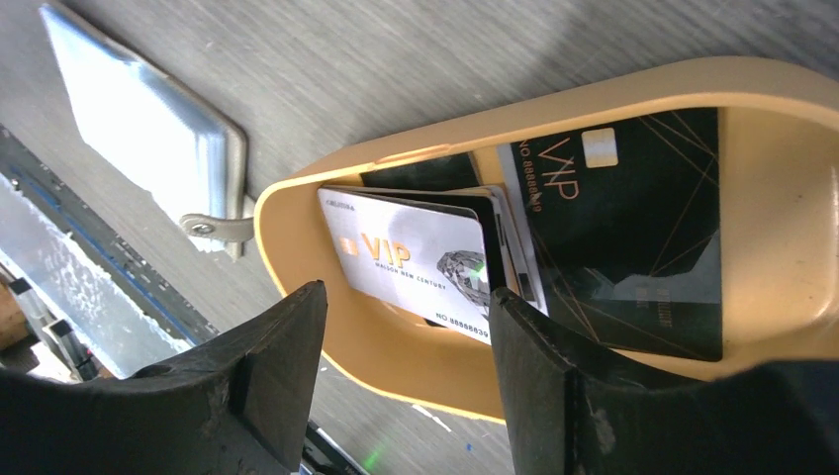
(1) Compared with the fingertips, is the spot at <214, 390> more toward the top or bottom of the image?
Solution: bottom
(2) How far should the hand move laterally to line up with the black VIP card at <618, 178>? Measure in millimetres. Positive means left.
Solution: -63
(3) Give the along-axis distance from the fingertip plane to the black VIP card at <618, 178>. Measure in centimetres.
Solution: 1.2
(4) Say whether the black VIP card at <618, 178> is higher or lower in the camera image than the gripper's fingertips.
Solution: higher
